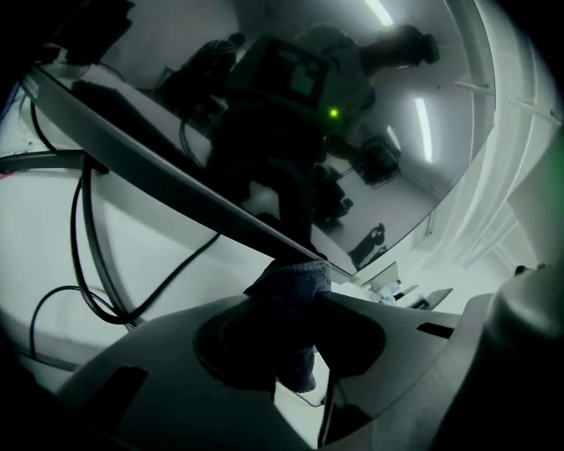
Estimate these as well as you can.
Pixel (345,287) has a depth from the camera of 517 mm.
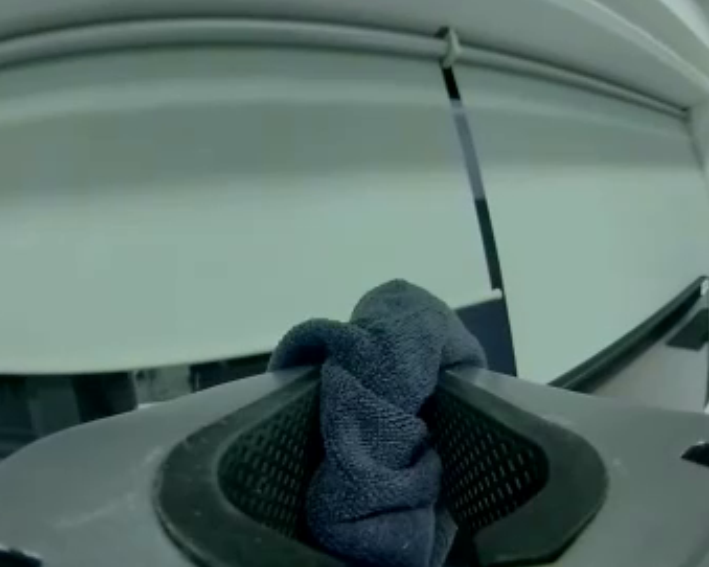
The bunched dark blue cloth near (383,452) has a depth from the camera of 104 mm.
